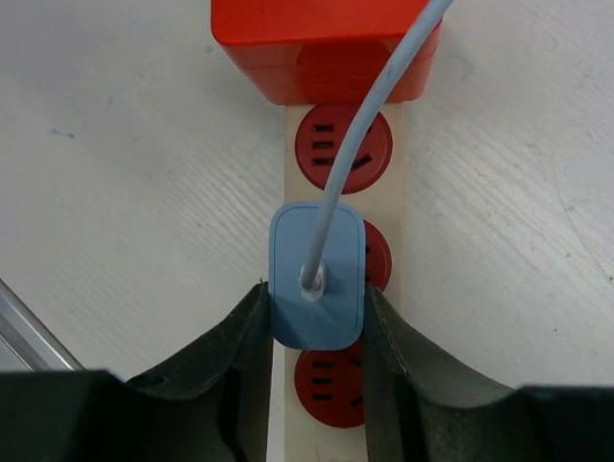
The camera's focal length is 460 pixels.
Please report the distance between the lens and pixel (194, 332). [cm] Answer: Looks like 21.8 cm.
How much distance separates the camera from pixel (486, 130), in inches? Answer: It's about 7.4 in away.
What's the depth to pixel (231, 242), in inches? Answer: Pixel (231, 242) sits about 8.4 in away.
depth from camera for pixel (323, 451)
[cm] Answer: 17.8 cm, roughly.
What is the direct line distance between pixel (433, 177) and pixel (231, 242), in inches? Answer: Straight line: 3.8 in.
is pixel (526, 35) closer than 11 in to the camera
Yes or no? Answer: yes
